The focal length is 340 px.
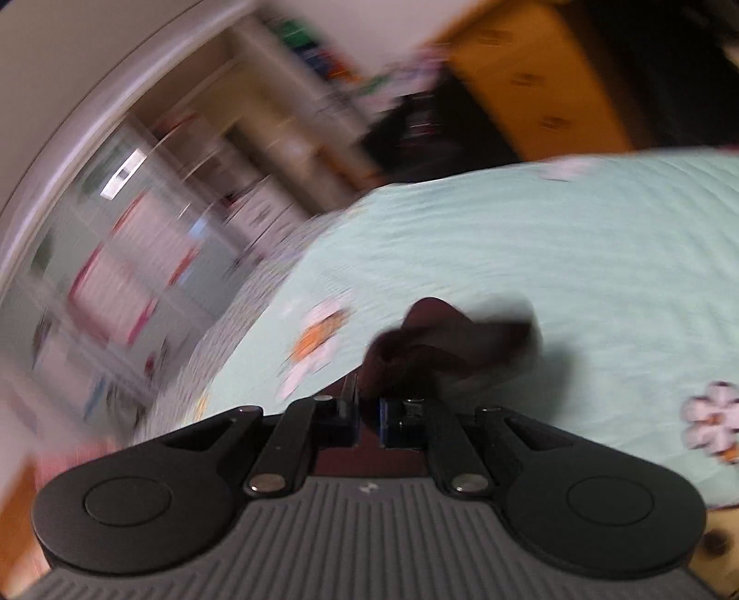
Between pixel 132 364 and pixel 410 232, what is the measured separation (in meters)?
2.414

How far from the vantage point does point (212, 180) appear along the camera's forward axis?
2366 mm

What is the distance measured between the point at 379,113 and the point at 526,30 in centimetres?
163.5

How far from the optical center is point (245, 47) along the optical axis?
2.050 metres

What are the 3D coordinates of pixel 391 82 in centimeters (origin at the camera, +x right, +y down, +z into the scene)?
(9.9, -116.2, 156.4)

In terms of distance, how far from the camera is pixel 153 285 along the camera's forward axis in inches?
78.10

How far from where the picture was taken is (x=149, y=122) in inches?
80.07

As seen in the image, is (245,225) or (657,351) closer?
(657,351)

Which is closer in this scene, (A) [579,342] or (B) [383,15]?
(A) [579,342]

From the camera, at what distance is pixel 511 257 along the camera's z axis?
21.2 centimetres

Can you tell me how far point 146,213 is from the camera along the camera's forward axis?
1902 millimetres

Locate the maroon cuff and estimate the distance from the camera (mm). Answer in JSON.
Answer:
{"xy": [443, 341], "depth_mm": 123}

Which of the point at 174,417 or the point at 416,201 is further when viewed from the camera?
the point at 174,417

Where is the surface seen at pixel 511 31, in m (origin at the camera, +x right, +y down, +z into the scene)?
(0.351, -0.684, 0.620)

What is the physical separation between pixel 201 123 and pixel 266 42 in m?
0.912

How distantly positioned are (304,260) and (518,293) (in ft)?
1.943

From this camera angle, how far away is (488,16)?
2.039ft

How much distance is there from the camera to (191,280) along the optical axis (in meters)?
2.086
